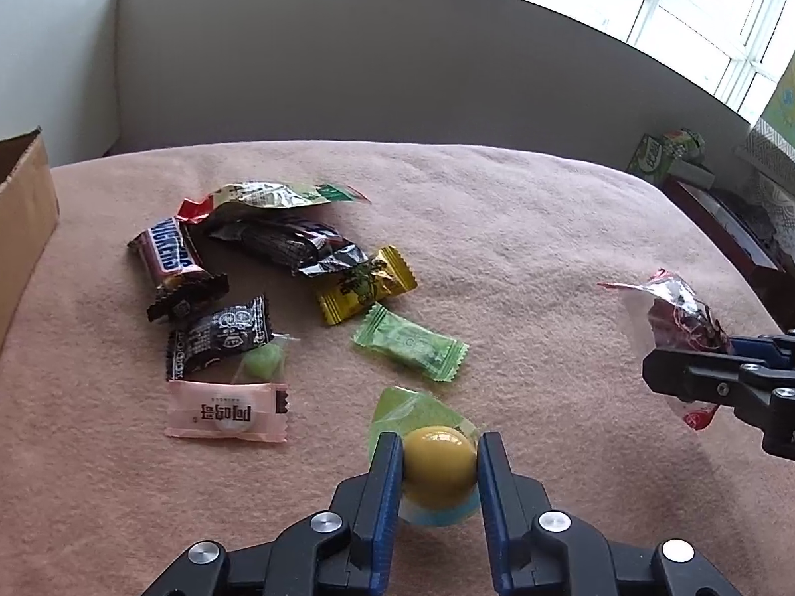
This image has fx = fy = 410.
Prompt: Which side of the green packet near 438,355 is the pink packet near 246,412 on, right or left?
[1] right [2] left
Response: 2

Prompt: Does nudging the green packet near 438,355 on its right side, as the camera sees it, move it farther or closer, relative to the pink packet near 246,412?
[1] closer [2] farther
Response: 1

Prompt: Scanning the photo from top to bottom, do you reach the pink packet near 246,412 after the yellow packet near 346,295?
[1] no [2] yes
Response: 2

